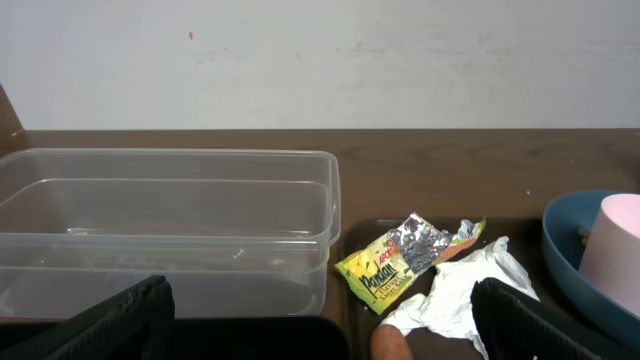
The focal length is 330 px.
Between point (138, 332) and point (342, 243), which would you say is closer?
point (138, 332)

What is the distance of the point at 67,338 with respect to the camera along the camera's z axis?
64 mm

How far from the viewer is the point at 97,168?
0.325m

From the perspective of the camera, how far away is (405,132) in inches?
23.85

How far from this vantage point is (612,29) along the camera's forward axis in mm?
537

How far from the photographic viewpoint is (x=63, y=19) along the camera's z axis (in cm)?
50.6

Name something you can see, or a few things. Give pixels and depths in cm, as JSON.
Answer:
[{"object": "tub", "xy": [170, 220], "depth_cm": 36.1}]

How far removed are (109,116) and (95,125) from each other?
0.036 meters

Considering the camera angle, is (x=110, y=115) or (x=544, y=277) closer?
(x=544, y=277)

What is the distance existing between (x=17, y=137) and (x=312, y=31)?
555 mm

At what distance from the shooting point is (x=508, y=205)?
41.1cm

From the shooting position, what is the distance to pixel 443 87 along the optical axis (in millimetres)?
581

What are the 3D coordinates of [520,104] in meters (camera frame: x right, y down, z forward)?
(0.369, -0.142, 0.601)

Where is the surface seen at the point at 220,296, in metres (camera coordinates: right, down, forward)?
(-0.081, 0.092, 0.258)

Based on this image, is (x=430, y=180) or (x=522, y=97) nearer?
(x=430, y=180)

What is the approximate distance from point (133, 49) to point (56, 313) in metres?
0.429

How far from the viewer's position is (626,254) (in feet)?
0.780

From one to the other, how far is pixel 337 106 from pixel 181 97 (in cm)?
28.0
